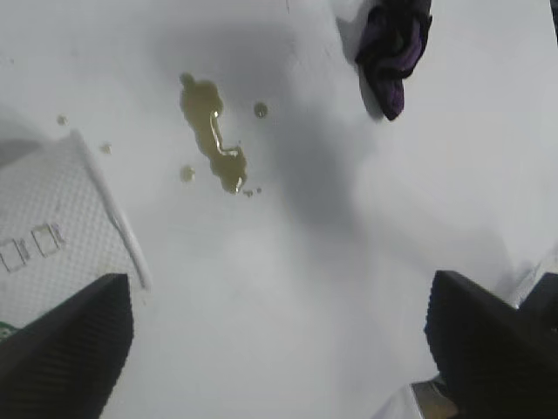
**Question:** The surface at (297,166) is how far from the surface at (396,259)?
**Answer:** 14.2 cm

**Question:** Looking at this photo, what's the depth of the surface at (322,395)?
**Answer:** 37.8 cm

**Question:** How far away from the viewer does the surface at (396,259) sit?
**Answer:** 41.4 cm

